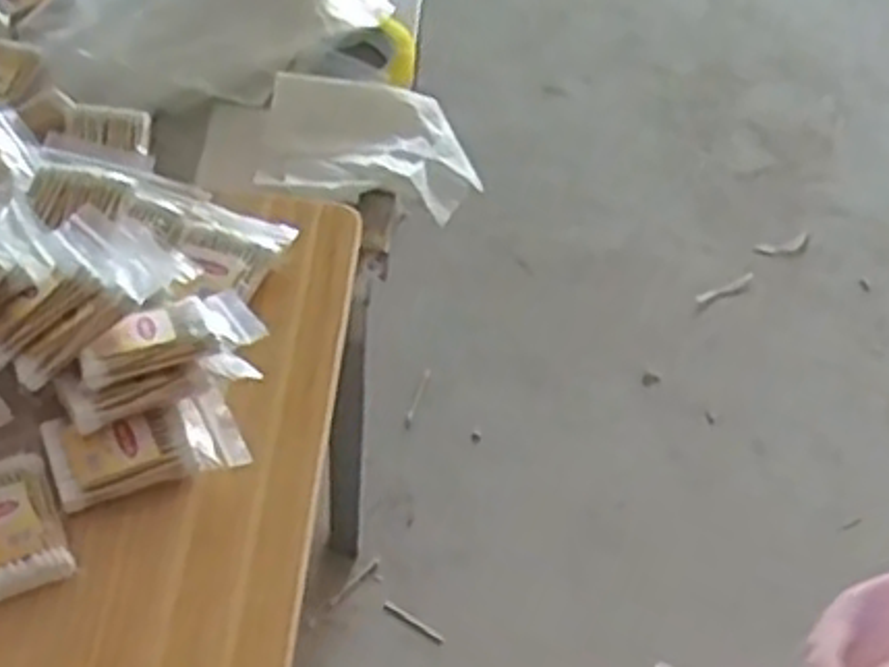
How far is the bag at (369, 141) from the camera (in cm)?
85.6
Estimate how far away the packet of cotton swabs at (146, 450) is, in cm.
62.5
